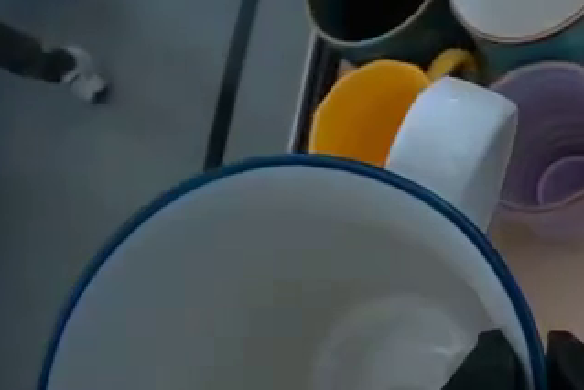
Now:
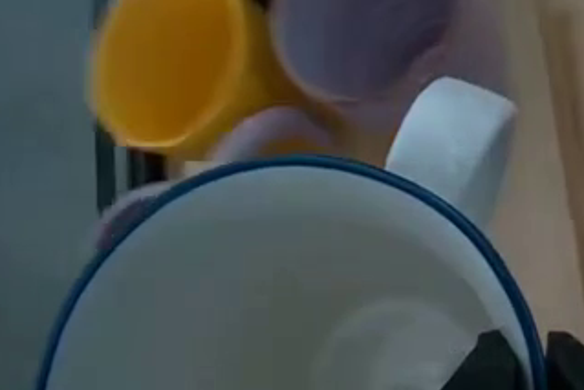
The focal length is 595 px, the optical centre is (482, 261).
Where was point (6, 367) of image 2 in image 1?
hidden
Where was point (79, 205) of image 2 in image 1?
[188, 167]
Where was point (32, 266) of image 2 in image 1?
[133, 211]
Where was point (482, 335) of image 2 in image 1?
on the gripper
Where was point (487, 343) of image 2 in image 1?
on the gripper
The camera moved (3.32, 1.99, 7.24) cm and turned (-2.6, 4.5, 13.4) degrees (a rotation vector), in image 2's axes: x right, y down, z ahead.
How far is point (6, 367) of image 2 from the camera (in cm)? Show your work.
Same point in image 1: hidden, so can't triangulate
Depth by eye: about 156.8 cm
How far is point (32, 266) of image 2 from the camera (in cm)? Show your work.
Same point in image 1: (133, 211)
Lens distortion: too large to triangulate
Depth by eye: about 156.5 cm
